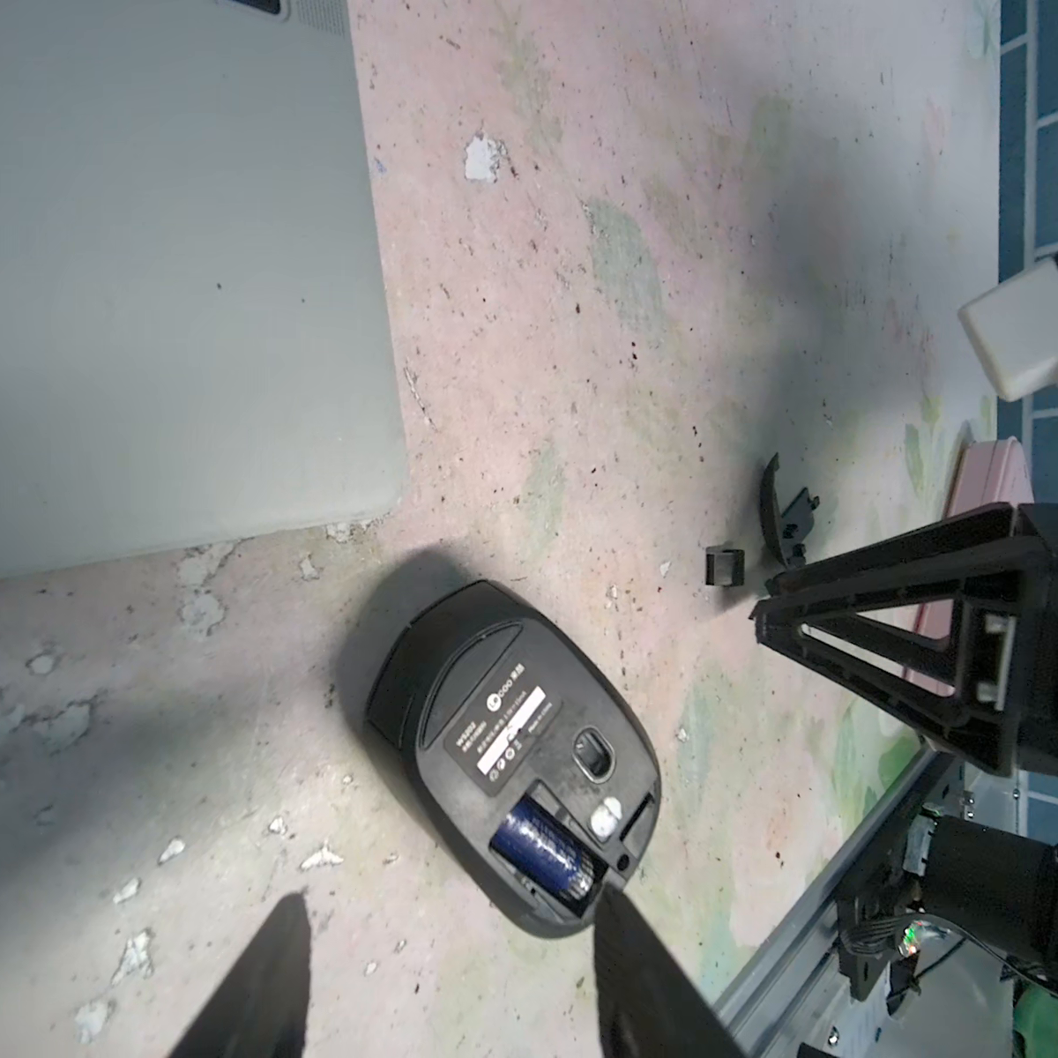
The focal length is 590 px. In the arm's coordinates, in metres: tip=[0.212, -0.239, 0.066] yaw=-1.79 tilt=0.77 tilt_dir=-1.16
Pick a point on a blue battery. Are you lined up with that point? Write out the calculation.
Blue battery: pixel (532, 839)
Going straight down, the gripper lands at: (311, 794)
Gap right in the image ~ 0.040 m
Gap up in the image ~ -0.010 m
Image right, in the arm's axes = (cos(yaw), sin(yaw)) = (cos(-1.79), sin(-1.79)) = (-0.217, -0.976)
Image up, in the arm's axes = (-sin(yaw), cos(yaw)) = (0.976, -0.217)
Move = gap right * image right + gap up * image up = 0.040 * (-0.217, -0.976) + (-0.010) * (0.976, -0.217) = (-0.018, -0.037) m
Goal = tip + move = (0.212, -0.239) + (-0.018, -0.037) = (0.194, -0.276) m
Length of the move = sqrt((-0.018)**2 + (-0.037)**2) = 0.041 m
Lined up (within 0.02 m)? 0.041 >= 0.02, so no
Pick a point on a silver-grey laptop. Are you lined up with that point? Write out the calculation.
Silver-grey laptop: pixel (8, 310)
Going straight down, the gripper lands at: (311, 794)
Gap right in the image ~ -0.054 m
Gap up in the image ~ 0.088 m
Image right, in the arm's axes = (cos(yaw), sin(yaw)) = (cos(-1.79), sin(-1.79)) = (-0.217, -0.976)
Image up, in the arm's axes = (-sin(yaw), cos(yaw)) = (0.976, -0.217)
Move = gap right * image right + gap up * image up = -0.054 * (-0.217, -0.976) + 0.088 * (0.976, -0.217) = (0.098, 0.034) m
Goal = tip + move = (0.212, -0.239) + (0.098, 0.034) = (0.310, -0.205) m
Length of the move = sqrt(0.098**2 + 0.034**2) = 0.104 m
Lined up (within 0.02 m)? 0.104 >= 0.02, so no
